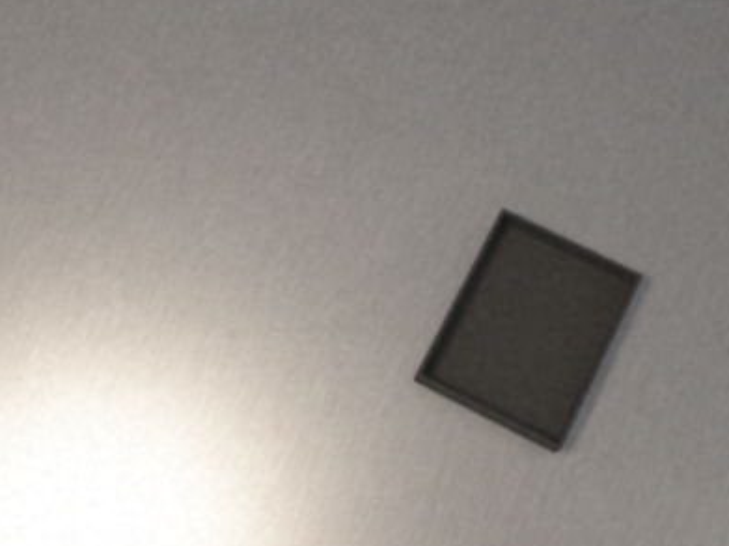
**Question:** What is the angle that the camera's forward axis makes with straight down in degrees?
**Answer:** 17 degrees

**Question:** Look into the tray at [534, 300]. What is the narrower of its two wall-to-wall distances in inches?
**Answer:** 2.7 inches

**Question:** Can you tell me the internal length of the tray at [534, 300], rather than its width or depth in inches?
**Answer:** 3.5 inches

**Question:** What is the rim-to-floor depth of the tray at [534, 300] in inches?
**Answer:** 0.5 inches

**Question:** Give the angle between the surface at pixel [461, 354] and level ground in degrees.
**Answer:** 0 degrees

